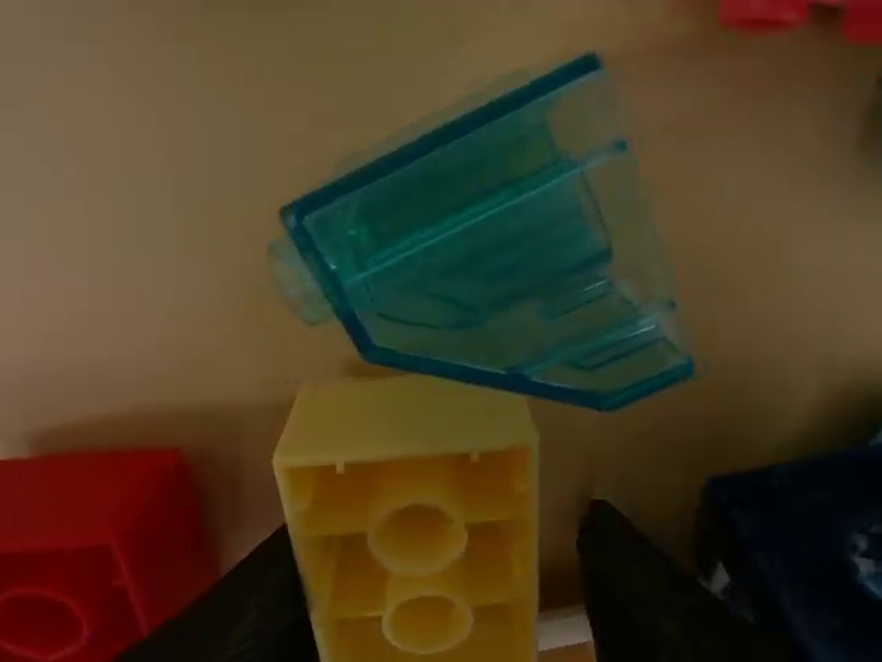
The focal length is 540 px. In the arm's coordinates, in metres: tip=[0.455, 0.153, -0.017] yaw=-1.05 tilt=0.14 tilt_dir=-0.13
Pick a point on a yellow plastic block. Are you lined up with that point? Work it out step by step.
Yellow plastic block: at (416, 517)
Going straight down, the gripper lands at: (455, 531)
Offset right in the image ≈ -0.007 m
Offset up in the image ≈ 0.017 m
Image right, in the arm's axes = (cos(yaw), sin(yaw)) = (cos(-1.05), sin(-1.05)) = (0.498, -0.867)
Image up, in the arm's axes = (-sin(yaw), cos(yaw)) = (0.867, 0.498)
Move = offset right * image right + offset up * image up = -0.007 * (0.498, -0.867) + 0.017 * (0.867, 0.498) = (0.011, 0.015) m
Goal = tip + move = (0.455, 0.153) + (0.011, 0.015) = (0.466, 0.168) m
Length of the move = sqrt(0.011^2 + 0.015^2) = 0.019 m
Lined up (within 0.02 m)? 0.019 < 0.02, so yes
